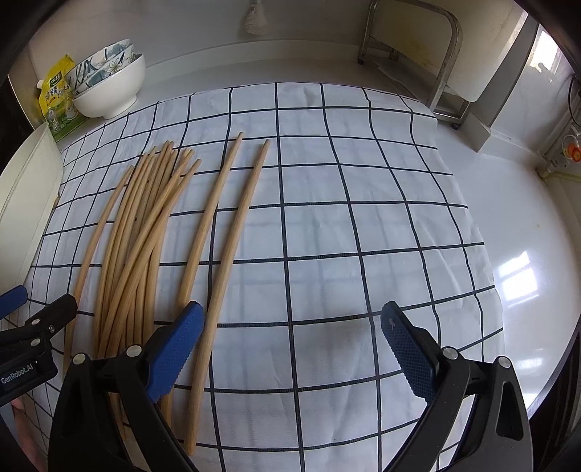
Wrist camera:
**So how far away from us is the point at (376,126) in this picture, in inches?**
Roughly 8 inches.

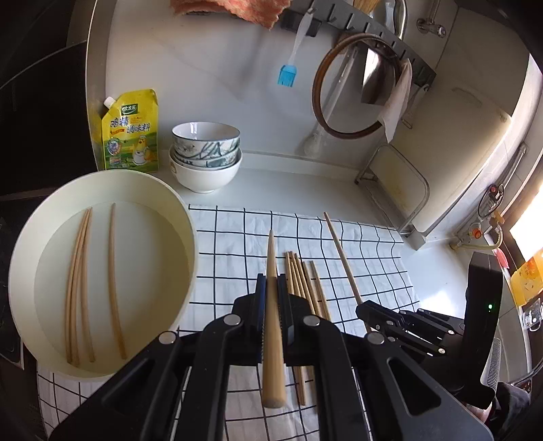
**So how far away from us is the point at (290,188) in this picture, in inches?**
Roughly 19 inches.

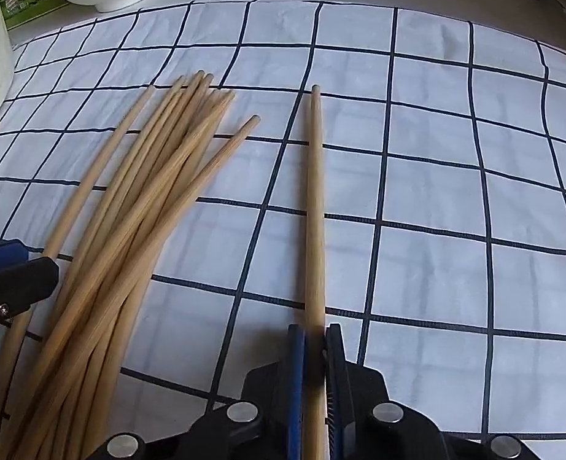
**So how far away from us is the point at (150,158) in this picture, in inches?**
Roughly 7 inches.

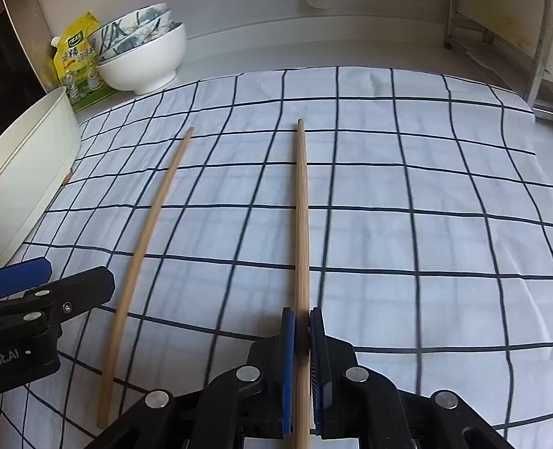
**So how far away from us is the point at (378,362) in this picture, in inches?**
Roughly 4 inches.

